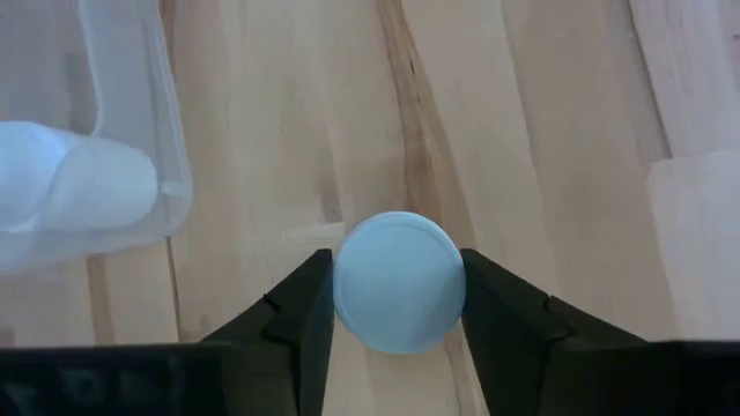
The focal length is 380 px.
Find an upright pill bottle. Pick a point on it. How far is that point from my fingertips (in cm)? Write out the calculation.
Where the fingertips would meet: pixel (404, 271), depth ≈ 10.9 cm
Upright pill bottle: pixel (398, 281), depth ≈ 9.6 cm
Ahead = object depth - fingertip depth = 9.6 - 10.9 = -1.3 cm
Right of the fingertips ≈ -0.3 cm
Down from the fingertips ≈ 0.0 cm
Straight-line distance = sqrt(ahead^2 + right^2 + down^2) = sqrt((-1.3)^2 + (-0.3)^2 + 0.0^2) = 1.3 cm
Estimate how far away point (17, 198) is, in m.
0.12
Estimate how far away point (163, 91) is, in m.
0.19
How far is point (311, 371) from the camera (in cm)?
7.7
